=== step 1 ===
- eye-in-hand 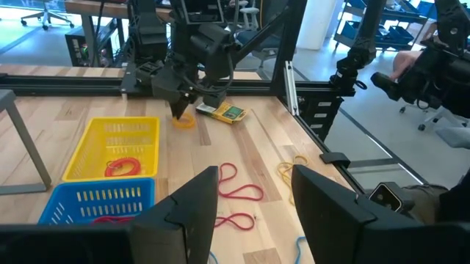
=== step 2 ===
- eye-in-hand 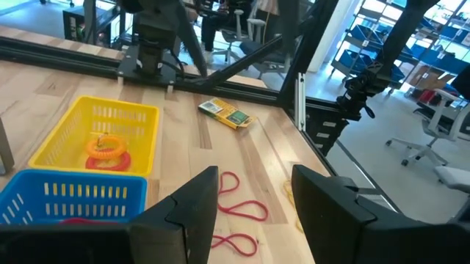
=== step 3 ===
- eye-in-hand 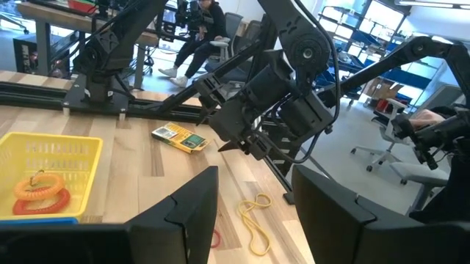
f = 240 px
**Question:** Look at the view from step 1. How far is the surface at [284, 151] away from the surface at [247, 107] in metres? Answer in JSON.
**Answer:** {"value_m": 0.184}

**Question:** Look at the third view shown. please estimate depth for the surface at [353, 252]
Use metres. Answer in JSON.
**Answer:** {"value_m": 0.062}

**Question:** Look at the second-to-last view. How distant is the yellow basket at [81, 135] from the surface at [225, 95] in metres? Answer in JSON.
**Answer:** {"value_m": 0.349}

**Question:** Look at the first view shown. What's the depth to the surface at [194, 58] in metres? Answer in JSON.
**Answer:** {"value_m": 0.401}

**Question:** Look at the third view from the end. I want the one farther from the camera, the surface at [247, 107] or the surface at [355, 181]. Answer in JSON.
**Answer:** {"value": "surface at [247, 107]"}

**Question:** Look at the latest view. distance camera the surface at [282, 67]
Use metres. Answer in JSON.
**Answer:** {"value_m": 0.358}

